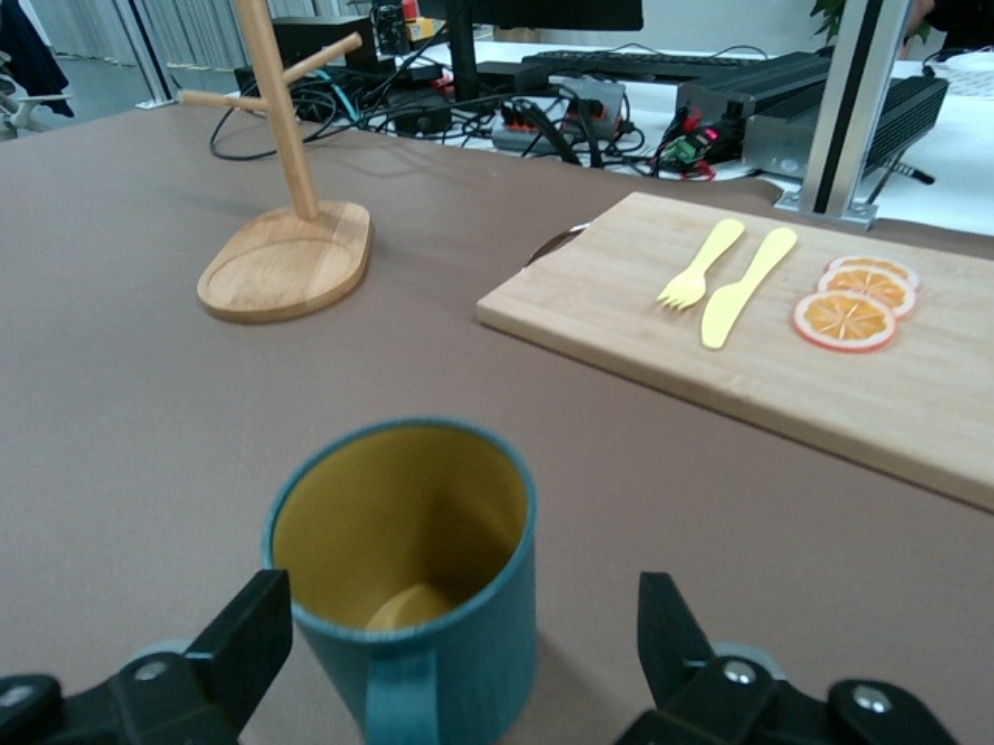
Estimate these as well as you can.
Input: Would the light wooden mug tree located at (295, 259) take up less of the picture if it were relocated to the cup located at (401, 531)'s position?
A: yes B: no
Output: B
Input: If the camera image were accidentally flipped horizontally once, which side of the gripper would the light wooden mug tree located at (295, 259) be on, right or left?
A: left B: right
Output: B
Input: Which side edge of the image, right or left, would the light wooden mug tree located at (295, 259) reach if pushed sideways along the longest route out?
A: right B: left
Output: A
